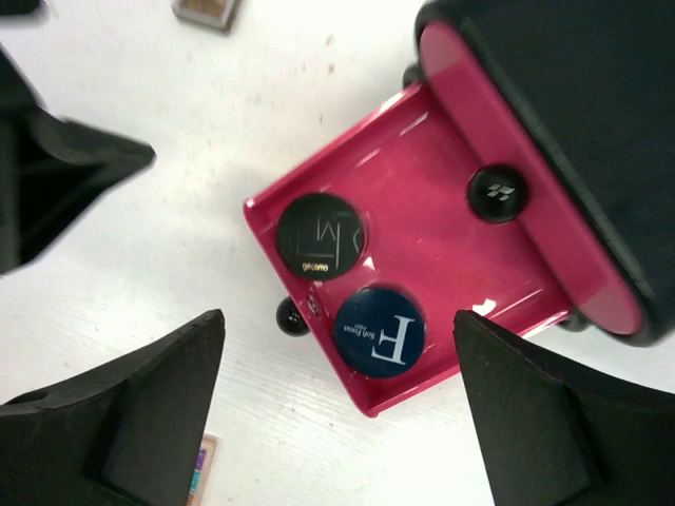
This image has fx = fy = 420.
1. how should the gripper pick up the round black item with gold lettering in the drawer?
Grip it gently by its opposite edges and lift straight up, keeping clear of the drawer walls.
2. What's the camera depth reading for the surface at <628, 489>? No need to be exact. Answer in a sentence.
The z-distance from the camera to the surface at <628, 489> is 6cm.
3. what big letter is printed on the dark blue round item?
A white F
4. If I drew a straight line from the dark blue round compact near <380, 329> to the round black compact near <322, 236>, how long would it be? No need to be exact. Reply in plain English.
Straight-line distance, the dark blue round compact near <380, 329> to the round black compact near <322, 236>: 7cm.
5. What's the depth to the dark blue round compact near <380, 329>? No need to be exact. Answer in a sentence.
In this image, the depth of the dark blue round compact near <380, 329> is roughly 28cm.
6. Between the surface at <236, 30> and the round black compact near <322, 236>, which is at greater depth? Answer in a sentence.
Of the surface at <236, 30> and the round black compact near <322, 236>, the camera is farther from the surface at <236, 30>.
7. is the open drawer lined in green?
No, it's pinkish red
